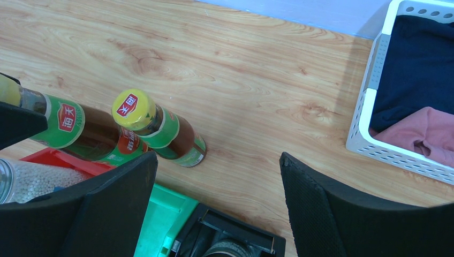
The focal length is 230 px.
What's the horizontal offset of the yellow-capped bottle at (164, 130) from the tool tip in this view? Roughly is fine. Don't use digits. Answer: left fifty millimetres
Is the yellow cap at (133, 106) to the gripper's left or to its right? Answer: left
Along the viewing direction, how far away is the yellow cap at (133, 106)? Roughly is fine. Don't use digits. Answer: one hundred seventy-nine millimetres
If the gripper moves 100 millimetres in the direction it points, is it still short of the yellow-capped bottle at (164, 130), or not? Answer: no
